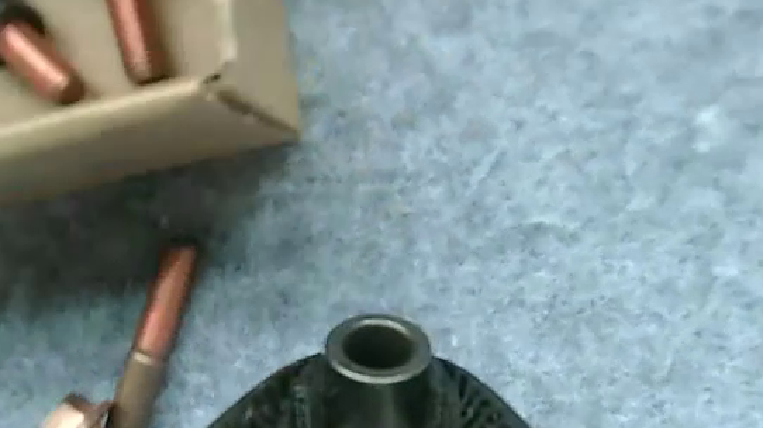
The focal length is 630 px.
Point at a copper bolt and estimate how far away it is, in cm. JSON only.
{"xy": [26, 52], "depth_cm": 15.1}
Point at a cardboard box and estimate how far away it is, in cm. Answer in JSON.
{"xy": [17, 147], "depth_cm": 11.1}
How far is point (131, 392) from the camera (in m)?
0.16
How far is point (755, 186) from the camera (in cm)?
14.2
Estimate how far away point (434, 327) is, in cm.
15.4
